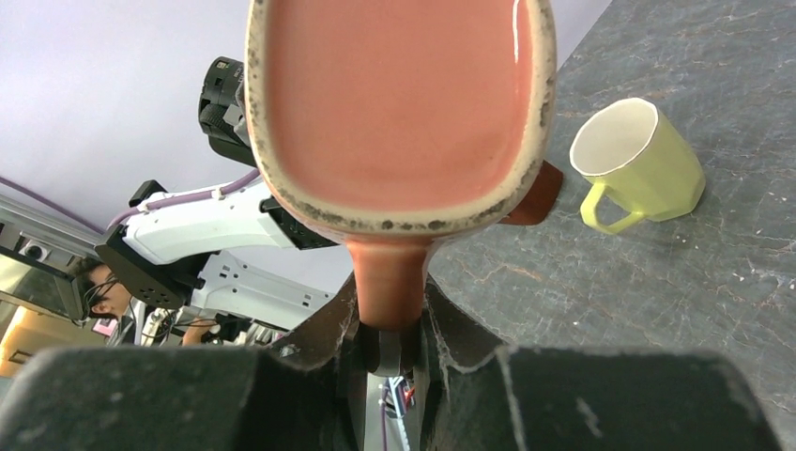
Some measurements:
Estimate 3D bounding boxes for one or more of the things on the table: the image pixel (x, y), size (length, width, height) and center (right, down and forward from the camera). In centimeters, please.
1. yellow mug: [631, 154], [10.7, 7.6, 11.3], [22.9, -4.2, 39.2] cm

